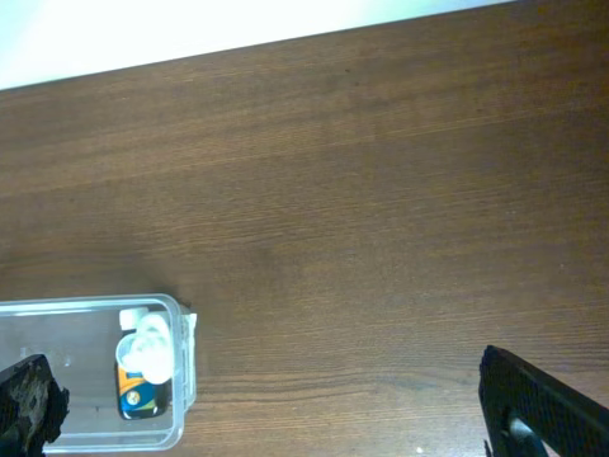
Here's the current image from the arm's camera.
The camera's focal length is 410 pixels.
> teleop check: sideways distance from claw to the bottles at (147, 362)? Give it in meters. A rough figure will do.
About 0.09 m left, I think.
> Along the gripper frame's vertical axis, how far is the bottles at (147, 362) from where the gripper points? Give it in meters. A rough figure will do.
It's 0.19 m down.
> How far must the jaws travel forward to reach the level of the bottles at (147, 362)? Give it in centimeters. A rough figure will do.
The bottles at (147, 362) is 21 cm ahead.
